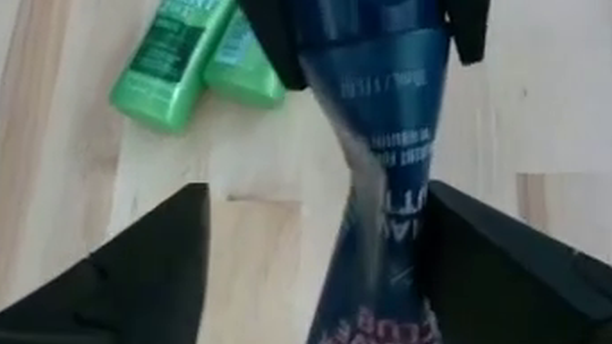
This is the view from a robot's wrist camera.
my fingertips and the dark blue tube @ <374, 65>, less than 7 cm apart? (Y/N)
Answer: Y.
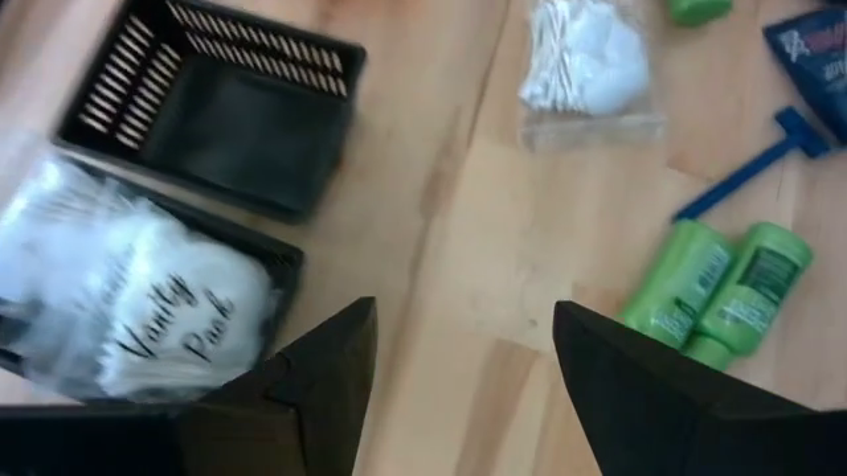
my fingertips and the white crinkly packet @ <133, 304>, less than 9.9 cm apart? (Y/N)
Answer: N.
